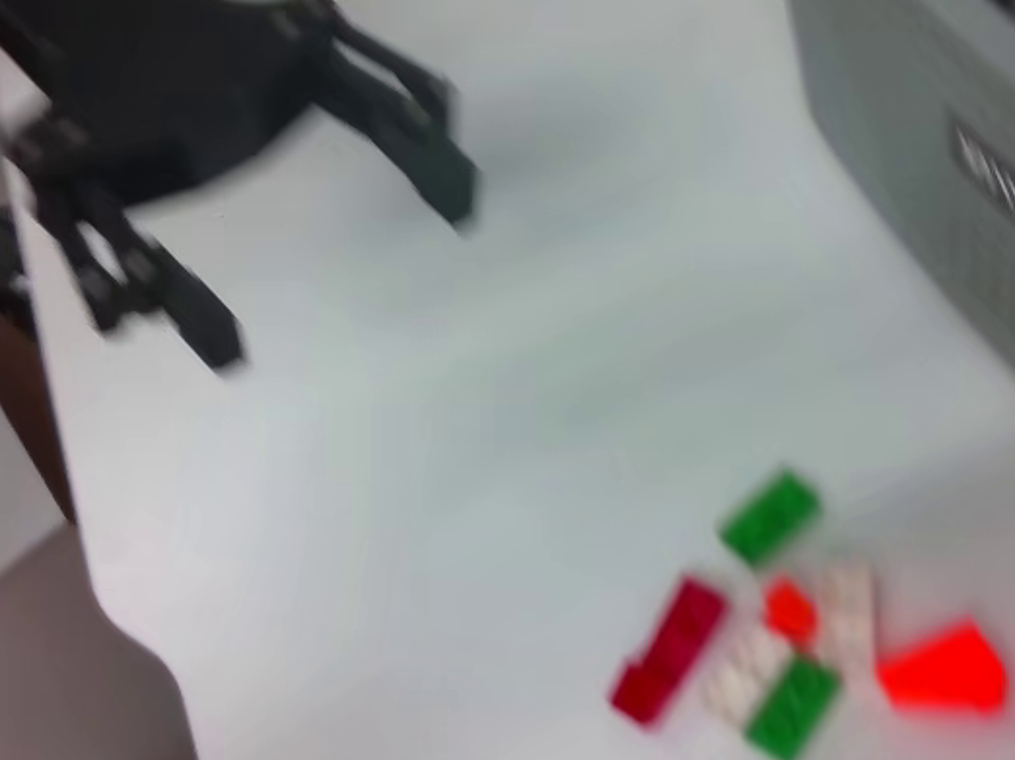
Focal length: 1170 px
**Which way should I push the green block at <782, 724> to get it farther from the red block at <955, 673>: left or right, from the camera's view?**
left

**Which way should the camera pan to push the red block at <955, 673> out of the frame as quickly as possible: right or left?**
left

